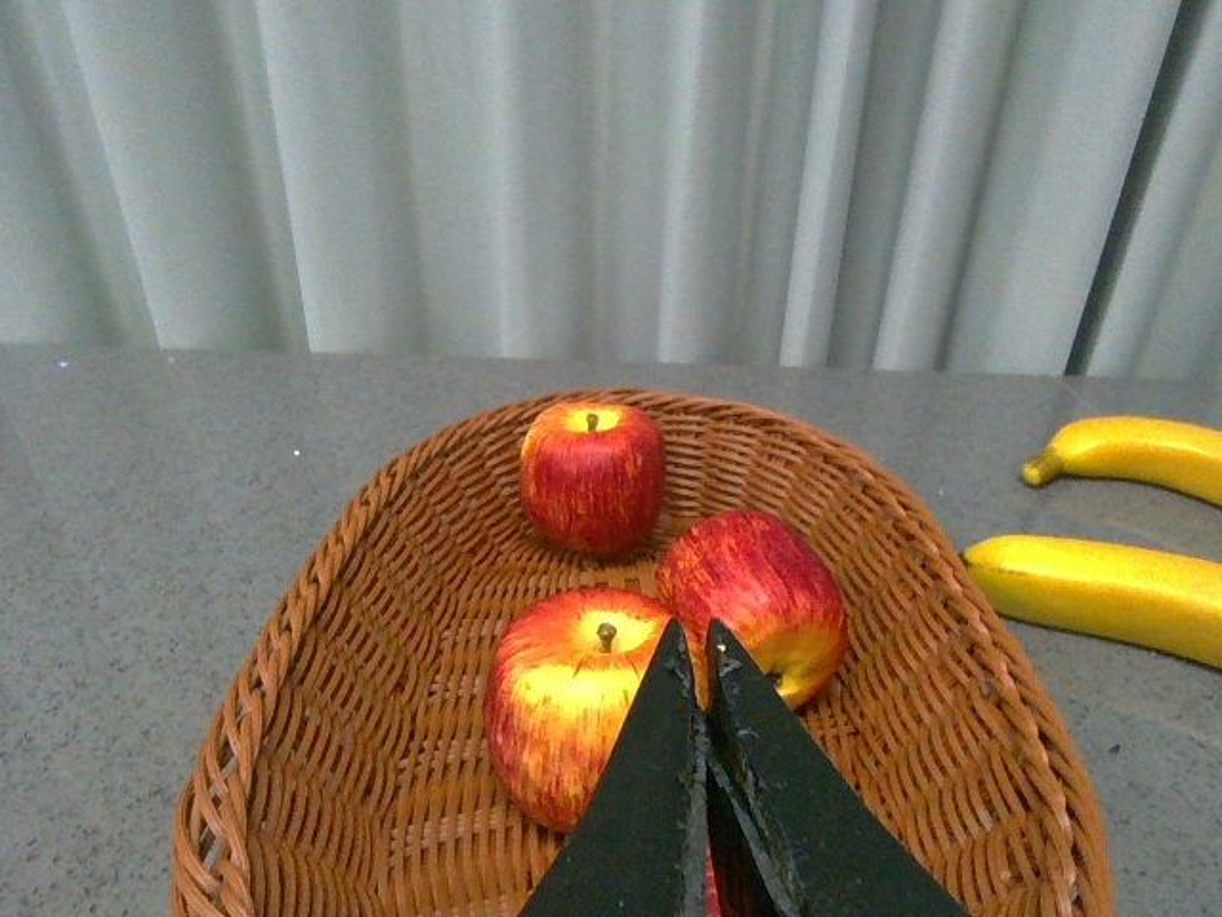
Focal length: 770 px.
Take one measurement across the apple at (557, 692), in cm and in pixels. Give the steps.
Real span ≈ 6.9 cm
Opposite edges: (512, 795), (603, 589)
Span in pixels = √((603 - 512)² + (795 - 589)²) = 225 px
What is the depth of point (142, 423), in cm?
52.9
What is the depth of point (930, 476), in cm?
47.9
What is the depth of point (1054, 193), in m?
0.57
